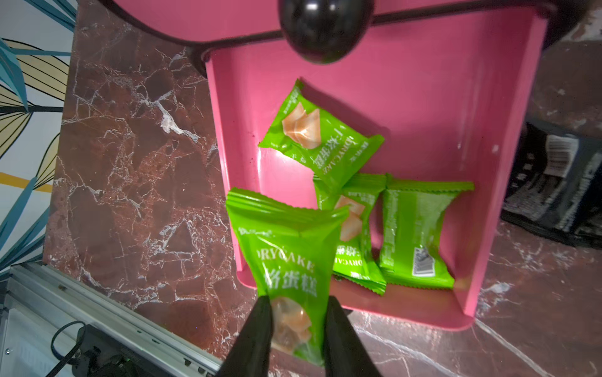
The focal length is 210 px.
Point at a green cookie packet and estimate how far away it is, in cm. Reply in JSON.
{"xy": [417, 202], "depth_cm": 13.5}
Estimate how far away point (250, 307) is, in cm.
24.4
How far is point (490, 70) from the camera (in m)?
0.116
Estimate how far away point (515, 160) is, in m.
0.175
